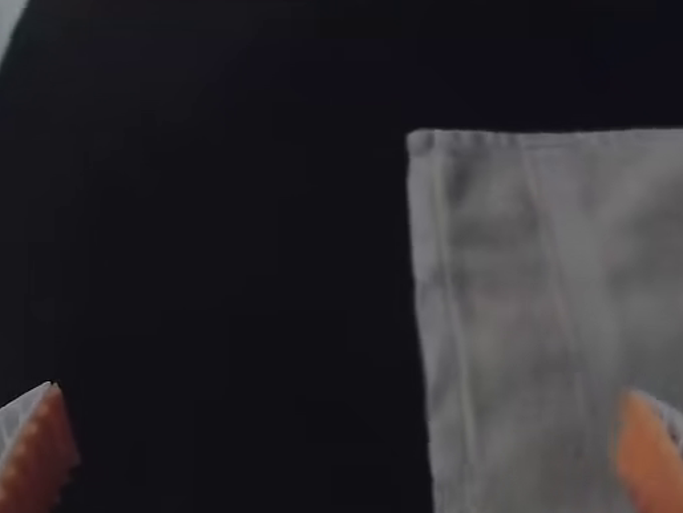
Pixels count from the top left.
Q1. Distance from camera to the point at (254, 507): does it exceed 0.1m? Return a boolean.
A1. true

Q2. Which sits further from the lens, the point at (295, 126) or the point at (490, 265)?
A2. the point at (295, 126)

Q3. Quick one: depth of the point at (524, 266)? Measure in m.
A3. 0.329m

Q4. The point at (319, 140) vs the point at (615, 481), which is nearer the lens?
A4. the point at (615, 481)

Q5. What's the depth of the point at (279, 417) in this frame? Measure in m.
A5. 0.296m

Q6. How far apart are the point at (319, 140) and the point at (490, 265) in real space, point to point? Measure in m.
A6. 0.115m

